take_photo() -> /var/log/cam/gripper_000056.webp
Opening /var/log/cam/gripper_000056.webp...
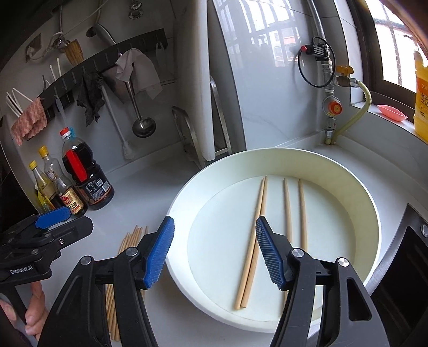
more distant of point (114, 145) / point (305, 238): point (114, 145)
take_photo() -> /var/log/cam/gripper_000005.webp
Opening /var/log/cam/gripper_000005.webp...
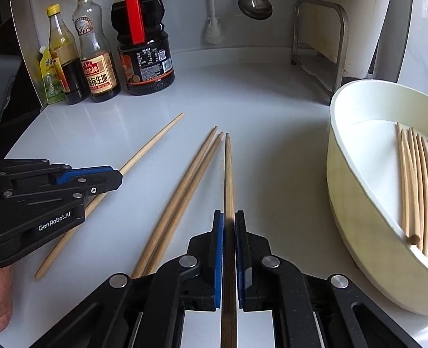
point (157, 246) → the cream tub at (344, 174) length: 156 millimetres
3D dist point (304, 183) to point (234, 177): 72 millimetres
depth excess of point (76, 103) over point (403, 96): 224 millimetres
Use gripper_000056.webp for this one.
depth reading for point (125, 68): 304 millimetres
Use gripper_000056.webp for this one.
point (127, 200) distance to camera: 411 millimetres
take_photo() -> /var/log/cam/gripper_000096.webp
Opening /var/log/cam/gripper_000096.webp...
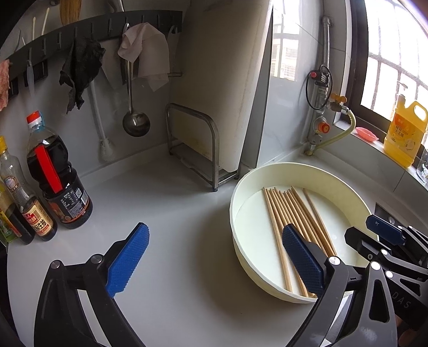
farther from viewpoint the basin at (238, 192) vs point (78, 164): point (78, 164)
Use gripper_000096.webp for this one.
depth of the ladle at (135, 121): 346 millimetres
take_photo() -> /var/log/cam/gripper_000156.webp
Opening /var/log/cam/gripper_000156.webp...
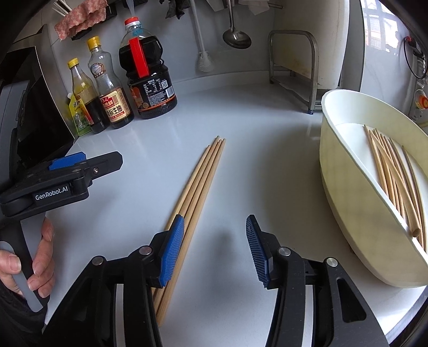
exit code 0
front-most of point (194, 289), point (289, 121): point (194, 289)
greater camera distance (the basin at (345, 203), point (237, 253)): point (237, 253)
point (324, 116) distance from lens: 111 millimetres
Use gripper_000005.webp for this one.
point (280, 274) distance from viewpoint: 71 millimetres
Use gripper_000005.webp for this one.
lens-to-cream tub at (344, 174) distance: 126 millimetres
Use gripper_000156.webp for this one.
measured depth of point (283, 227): 141 millimetres
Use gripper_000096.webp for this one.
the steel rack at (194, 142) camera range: 390 millimetres
